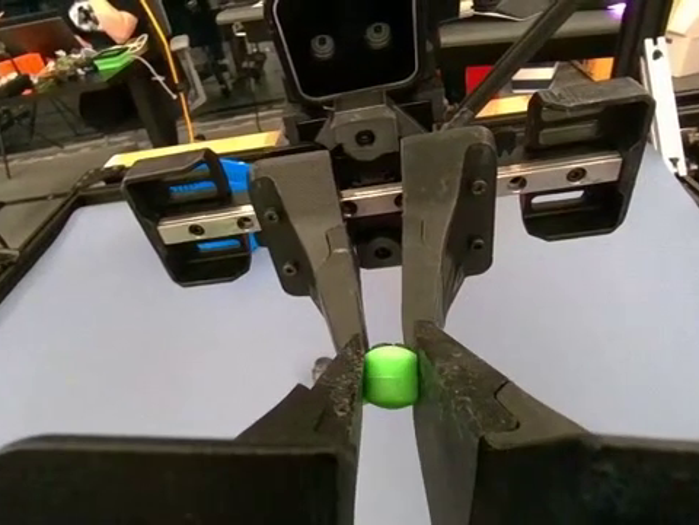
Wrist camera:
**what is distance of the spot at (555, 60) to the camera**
About 826mm

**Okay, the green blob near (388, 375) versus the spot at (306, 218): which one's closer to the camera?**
The green blob near (388, 375)

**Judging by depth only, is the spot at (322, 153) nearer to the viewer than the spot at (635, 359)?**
Yes

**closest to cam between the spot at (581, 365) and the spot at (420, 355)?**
The spot at (420, 355)

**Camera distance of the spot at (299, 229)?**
About 149mm

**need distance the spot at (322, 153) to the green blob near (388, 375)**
About 84mm

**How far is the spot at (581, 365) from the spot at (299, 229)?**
About 271mm

